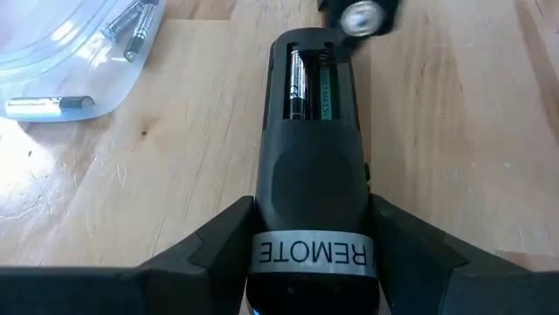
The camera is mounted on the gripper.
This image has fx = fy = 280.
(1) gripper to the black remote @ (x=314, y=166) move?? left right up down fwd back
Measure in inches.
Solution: right: 0.0 / up: 0.8 / back: 0.2
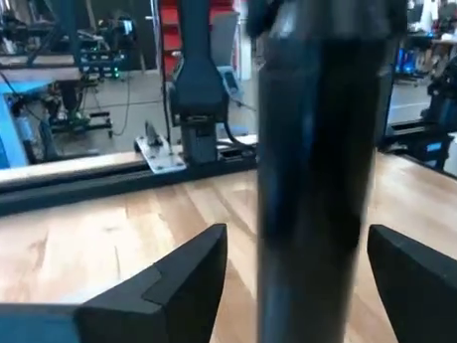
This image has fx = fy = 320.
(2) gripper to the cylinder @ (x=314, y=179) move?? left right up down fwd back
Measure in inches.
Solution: right: 0.1 / up: 1.0 / back: 0.5
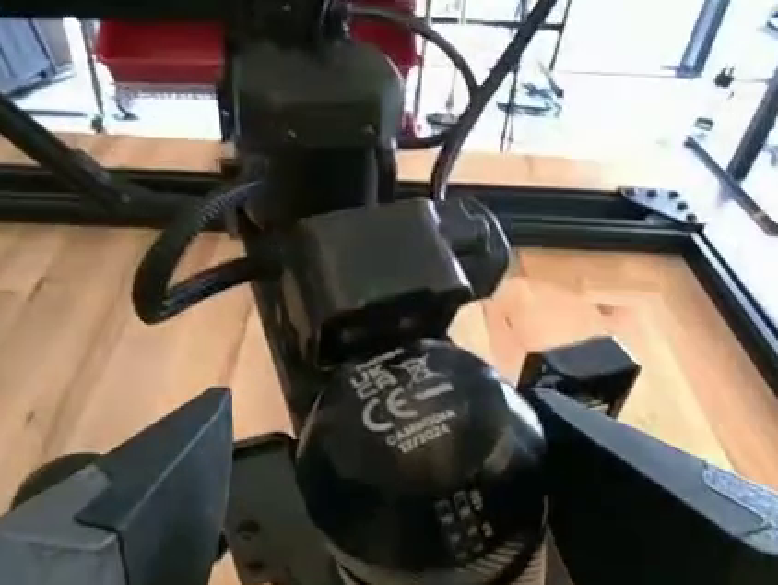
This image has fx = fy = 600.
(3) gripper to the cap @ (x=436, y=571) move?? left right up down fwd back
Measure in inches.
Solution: right: 0.1 / down: 0.1 / back: 1.4
